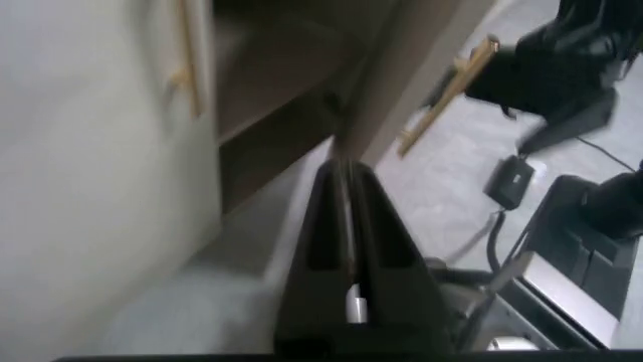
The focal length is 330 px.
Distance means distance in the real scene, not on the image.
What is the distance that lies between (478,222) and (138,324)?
35.40 inches

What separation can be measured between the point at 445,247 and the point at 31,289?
0.874 metres

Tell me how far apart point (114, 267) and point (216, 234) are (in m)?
0.288

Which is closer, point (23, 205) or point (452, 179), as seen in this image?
point (23, 205)

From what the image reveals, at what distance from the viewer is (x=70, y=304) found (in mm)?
462

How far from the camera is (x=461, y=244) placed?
935mm

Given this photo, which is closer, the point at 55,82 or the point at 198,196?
the point at 55,82

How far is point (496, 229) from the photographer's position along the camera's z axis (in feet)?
3.167

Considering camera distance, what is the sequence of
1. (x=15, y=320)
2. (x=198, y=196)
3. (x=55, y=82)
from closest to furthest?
(x=55, y=82)
(x=15, y=320)
(x=198, y=196)

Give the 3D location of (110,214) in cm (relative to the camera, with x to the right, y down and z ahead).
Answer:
(-24.7, 3.5, 38.2)

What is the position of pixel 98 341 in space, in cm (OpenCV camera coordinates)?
(-42.3, 29.8, 62.0)

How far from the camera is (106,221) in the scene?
1.270ft

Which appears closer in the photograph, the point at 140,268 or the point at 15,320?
the point at 15,320

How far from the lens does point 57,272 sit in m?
0.383

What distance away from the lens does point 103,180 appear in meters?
0.333

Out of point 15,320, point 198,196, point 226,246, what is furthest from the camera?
point 226,246

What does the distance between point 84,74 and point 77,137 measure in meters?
0.060

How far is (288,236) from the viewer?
32.16 inches

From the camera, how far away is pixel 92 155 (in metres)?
0.300

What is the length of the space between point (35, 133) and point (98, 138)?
0.162 ft

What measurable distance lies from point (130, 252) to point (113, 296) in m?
0.131

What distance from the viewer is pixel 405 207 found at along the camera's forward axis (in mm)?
939

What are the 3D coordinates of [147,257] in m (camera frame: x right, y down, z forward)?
(-0.294, 0.124, 0.554)
